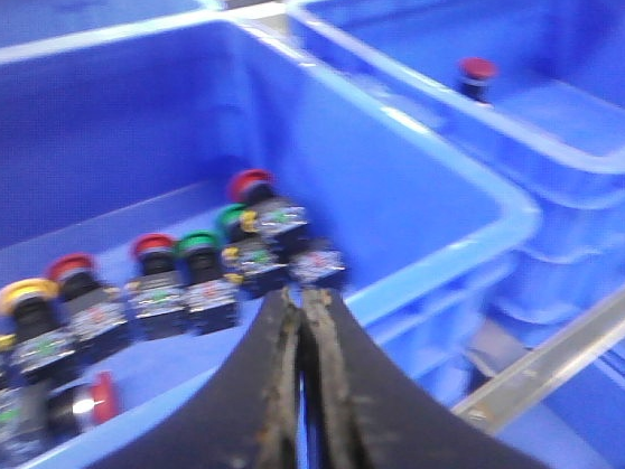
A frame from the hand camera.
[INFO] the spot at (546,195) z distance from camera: 33.3 cm
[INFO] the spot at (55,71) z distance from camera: 40.0 cm
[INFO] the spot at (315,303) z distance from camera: 11.3 cm
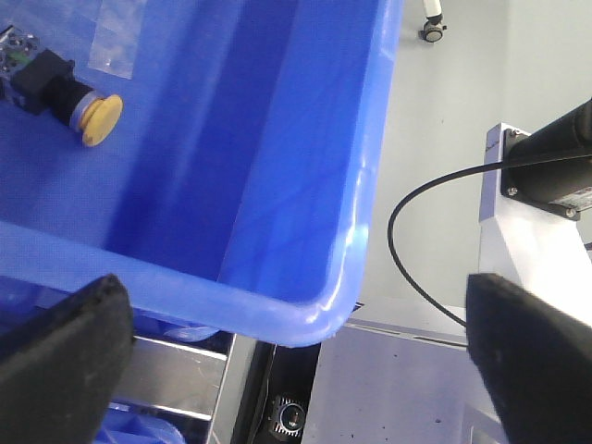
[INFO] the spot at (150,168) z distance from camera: 32.0 cm
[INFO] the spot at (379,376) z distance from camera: 73.0 cm
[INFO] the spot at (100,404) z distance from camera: 8.7 cm
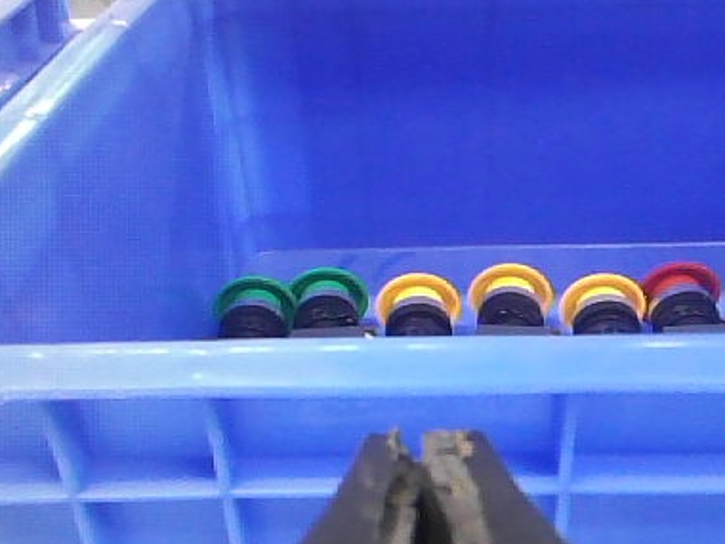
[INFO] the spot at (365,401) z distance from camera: 17.4 cm
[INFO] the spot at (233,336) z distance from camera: 41.2 cm
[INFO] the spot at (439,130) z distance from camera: 47.6 cm
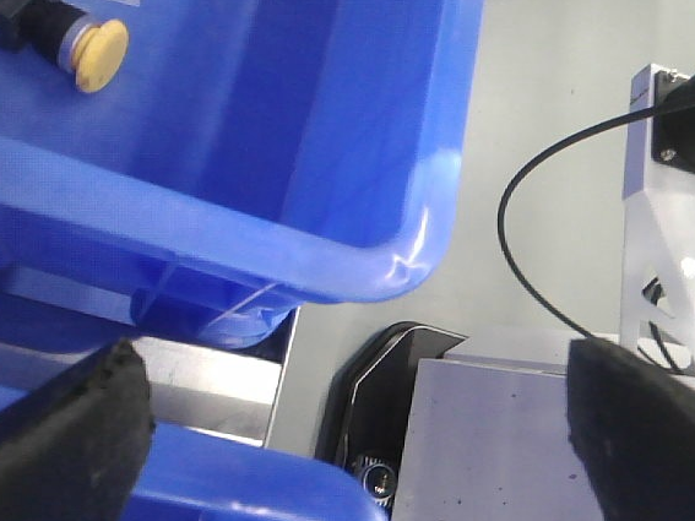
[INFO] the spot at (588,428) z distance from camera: 10.8 cm
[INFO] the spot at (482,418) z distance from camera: 74.2 cm
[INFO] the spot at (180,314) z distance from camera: 25.8 cm
